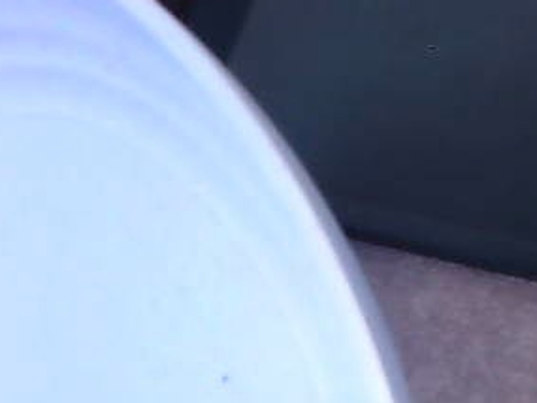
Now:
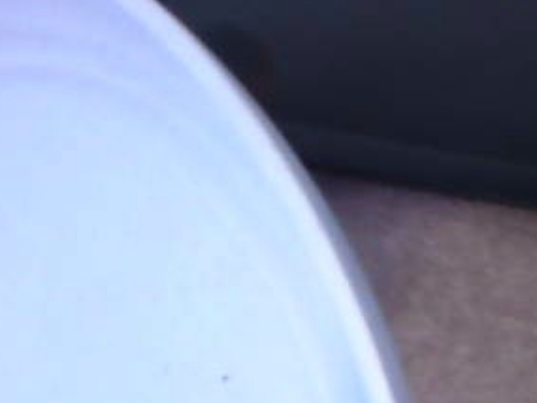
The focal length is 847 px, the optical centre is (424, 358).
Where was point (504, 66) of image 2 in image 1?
[525, 161]
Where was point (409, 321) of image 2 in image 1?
[430, 372]
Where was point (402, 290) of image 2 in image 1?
[425, 345]
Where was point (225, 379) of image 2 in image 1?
moved
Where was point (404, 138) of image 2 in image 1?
[435, 215]
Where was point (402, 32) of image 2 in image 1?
[438, 128]
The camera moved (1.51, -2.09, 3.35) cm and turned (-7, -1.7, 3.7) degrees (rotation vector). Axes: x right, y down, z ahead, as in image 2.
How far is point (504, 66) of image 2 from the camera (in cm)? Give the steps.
Match in image 1: (525, 161)
Lens distortion: small
With the camera's turn undone = (525, 161) rotated by (7, 1.7, -3.7) degrees = (538, 40)
Parallax in x = 538 - 504 = 34 px
Pixels from centre = 538 - 424 = 114 px
Depth = (focal length × move right - pixels from centre × move ahead) / parallax = (847 × 1.51 - 114 × 3.35) / 34 = (1278.97 - 381.9) / 34 = 897.07 / 34 = 26.4 cm
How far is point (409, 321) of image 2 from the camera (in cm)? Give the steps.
Match in image 1: (430, 372)
Lens distortion: small
With the camera's turn undone = (430, 372) rotated by (7, 1.7, -3.7) degrees = (453, 267)
Parallax in y = 267 - 321 = -54 px
Pixels from centre = 267 - 358 = -91 px
Depth = (focal length × move down - pixels from centre × move ahead) / parallax = (847 × (-2.09) - (-91) × 3.35) / (-54) = (-1770.23 - (-304.85)) / (-54) = -1465.38 / (-54) = 27.1 cm
